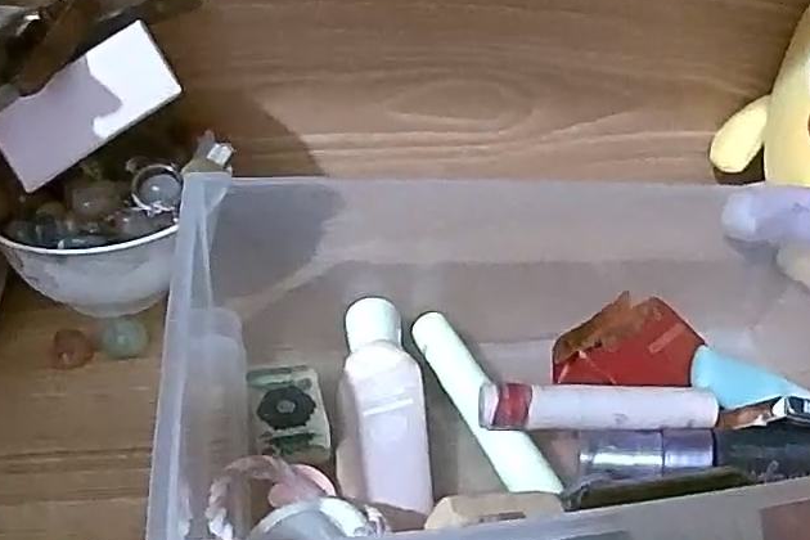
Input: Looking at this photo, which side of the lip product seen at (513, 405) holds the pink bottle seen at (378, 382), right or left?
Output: Left
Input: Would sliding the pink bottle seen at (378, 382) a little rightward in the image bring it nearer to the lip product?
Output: Yes
